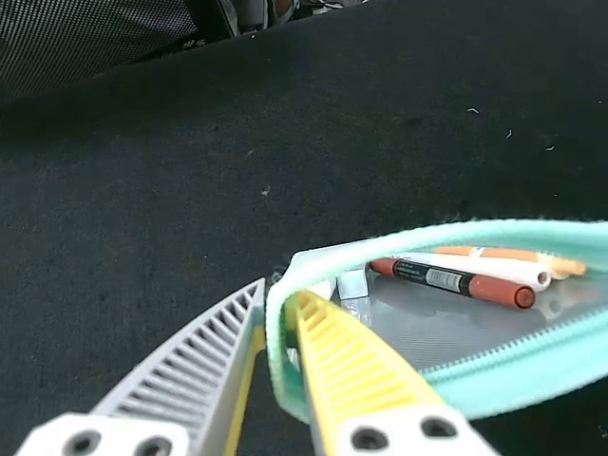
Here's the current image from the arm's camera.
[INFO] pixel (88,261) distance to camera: 35 cm
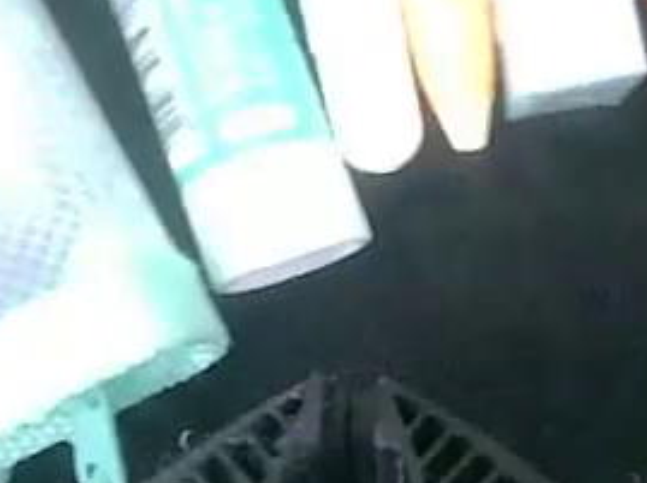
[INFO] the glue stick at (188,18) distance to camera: 14 cm
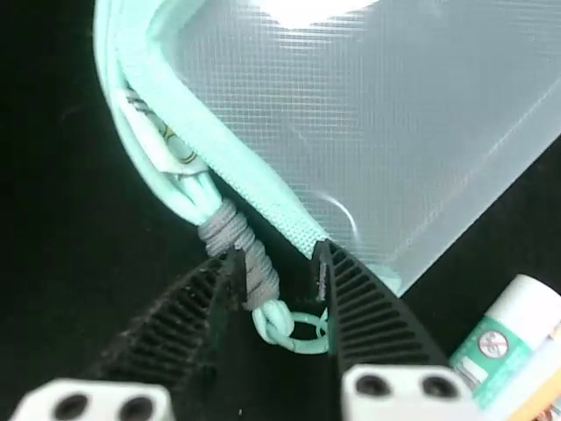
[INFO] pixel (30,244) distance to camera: 14 cm
